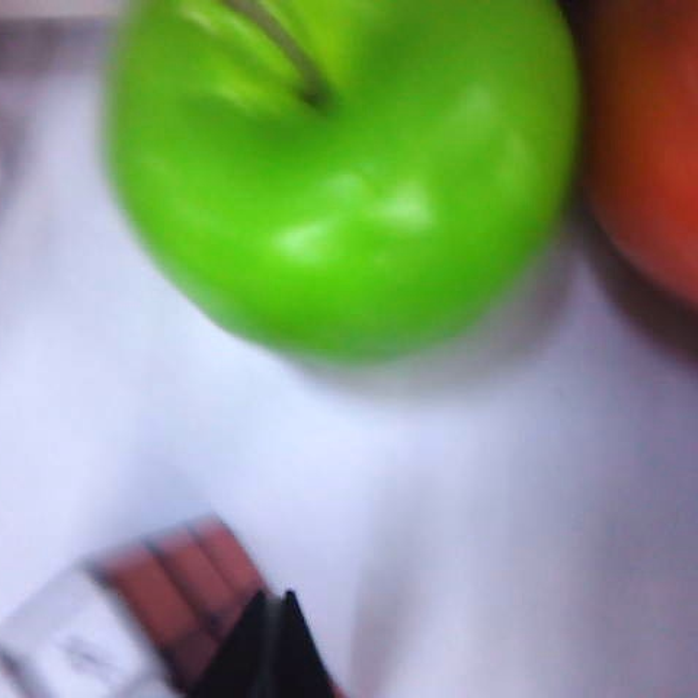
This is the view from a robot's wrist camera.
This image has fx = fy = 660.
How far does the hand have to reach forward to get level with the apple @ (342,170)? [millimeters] Something like 30 mm.
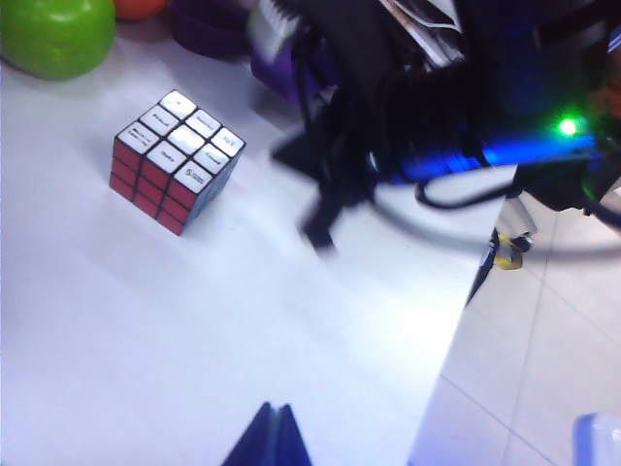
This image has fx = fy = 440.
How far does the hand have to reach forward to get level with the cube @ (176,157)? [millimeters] Something like 185 mm.
